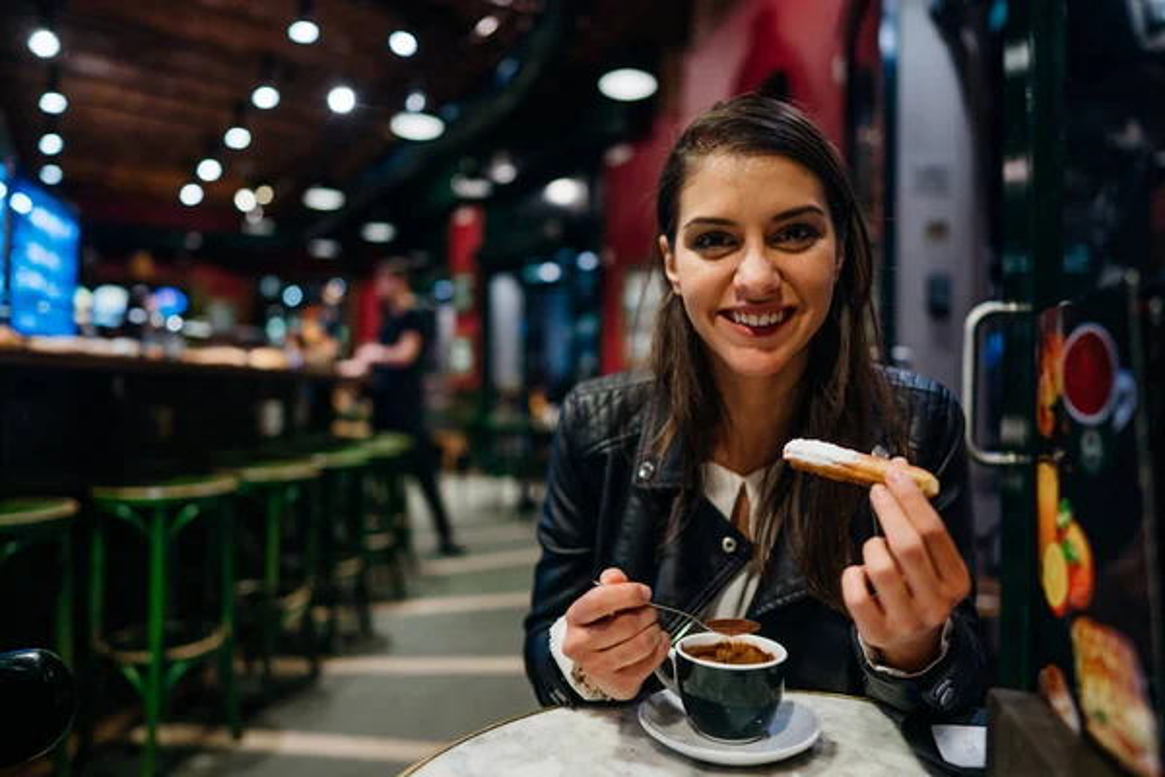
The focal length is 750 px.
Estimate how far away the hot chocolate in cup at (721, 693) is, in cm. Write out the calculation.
Opposite edges: (672, 681), (784, 681)
True size ≈ 11.7 cm
Size in pixels = 784 − 672 = 112 px
Distance from the camera = focal length × true size ÷ size in pixels = 750 × 11.7 ÷ 112 = 78.3 cm
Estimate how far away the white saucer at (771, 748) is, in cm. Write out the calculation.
Opposite edges: (639, 724), (821, 733)
True size ≈ 19.6 cm
Size in pixels = √((821 − 639)² + (733 − 724)²) = 182 px
Distance from the camera = focal length × true size ÷ size in pixels = 750 × 19.6 ÷ 182 = 80.8 cm
